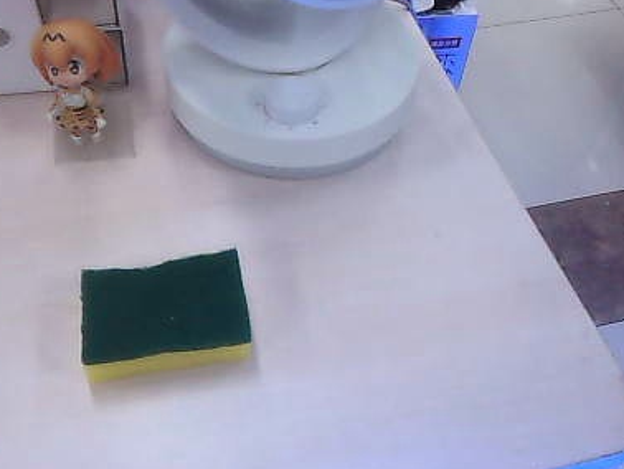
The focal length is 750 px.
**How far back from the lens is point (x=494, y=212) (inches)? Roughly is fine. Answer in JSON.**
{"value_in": 23}

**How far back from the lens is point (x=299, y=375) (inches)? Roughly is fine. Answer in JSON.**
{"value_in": 19}

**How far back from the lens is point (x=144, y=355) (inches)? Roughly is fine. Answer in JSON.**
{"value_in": 18}

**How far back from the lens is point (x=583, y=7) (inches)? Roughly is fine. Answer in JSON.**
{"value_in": 82}

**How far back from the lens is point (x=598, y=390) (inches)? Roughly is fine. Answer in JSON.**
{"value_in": 19}

